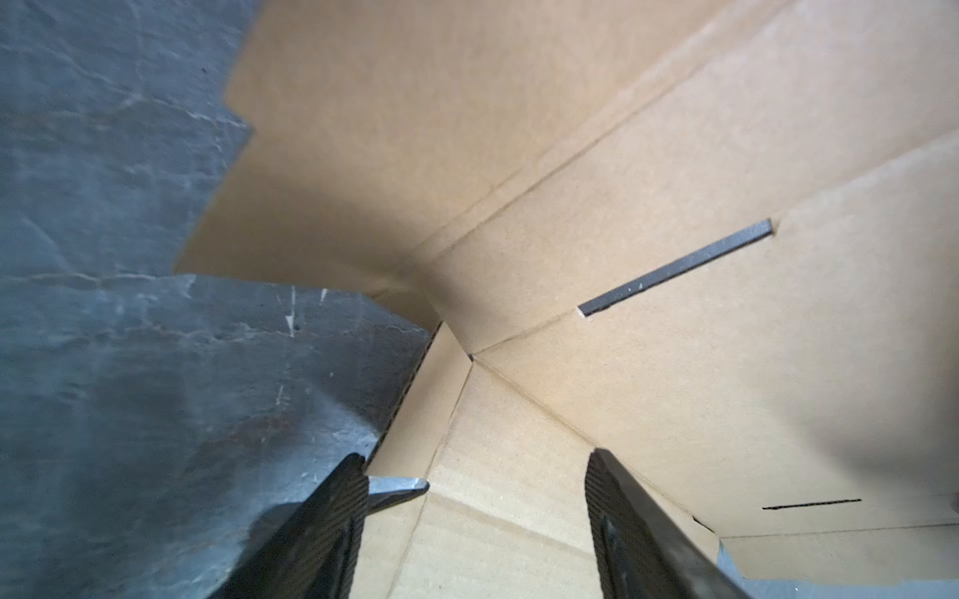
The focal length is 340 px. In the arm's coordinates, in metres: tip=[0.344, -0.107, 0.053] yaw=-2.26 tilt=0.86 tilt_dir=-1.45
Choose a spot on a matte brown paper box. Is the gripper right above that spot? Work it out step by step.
Matte brown paper box: at (494, 160)
Spot straight below the gripper: (476, 478)
Offset right in the picture ≈ -0.017 m (measured in the arm's xy plane; from this camera angle, the point appears right of the landing spot)
Offset up in the picture ≈ 0.071 m
Picture right, in the arm's axes = (cos(yaw), sin(yaw)) = (cos(-2.26), sin(-2.26)) = (-0.636, -0.772)
Picture up, in the arm's axes = (-sin(yaw), cos(yaw)) = (0.772, -0.636)
Move = offset right · picture right + offset up · picture up = -0.017 · (-0.636, -0.772) + 0.071 · (0.772, -0.636) = (0.066, -0.032) m
New position = tip + move = (0.344, -0.107) + (0.066, -0.032) = (0.410, -0.139) m
Distance to move = √(0.066² + (-0.032)²) = 0.073 m
Lined up (within 0.02 m)? 0.073 ≥ 0.02, so no
